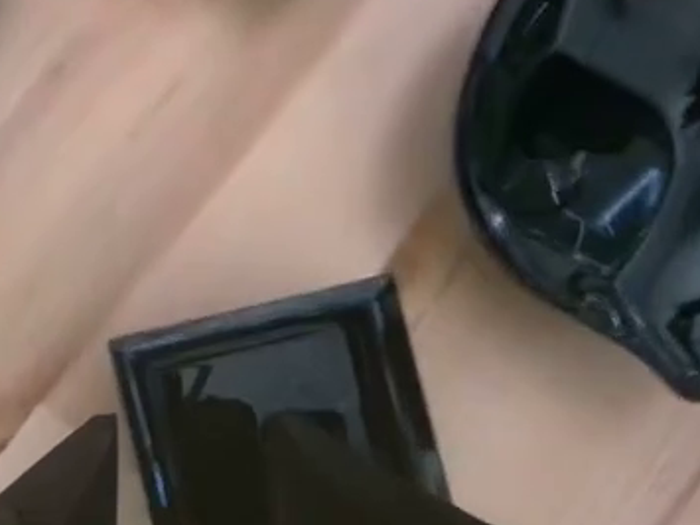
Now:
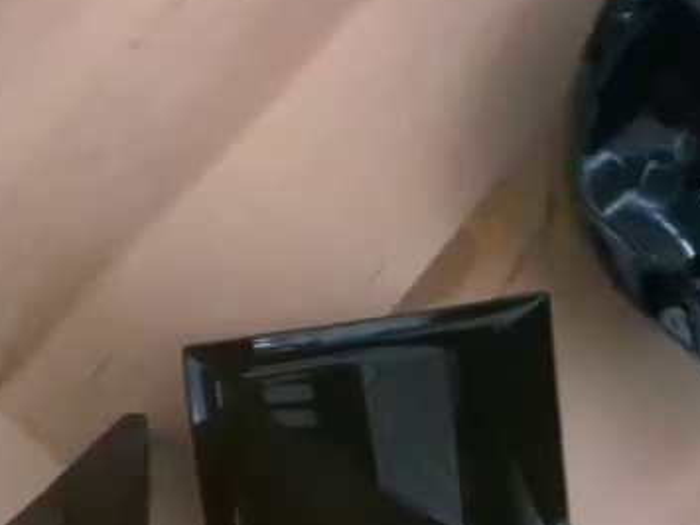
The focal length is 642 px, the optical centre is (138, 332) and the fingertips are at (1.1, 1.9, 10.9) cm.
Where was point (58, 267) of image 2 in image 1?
[89, 294]
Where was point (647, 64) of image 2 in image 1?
[540, 102]
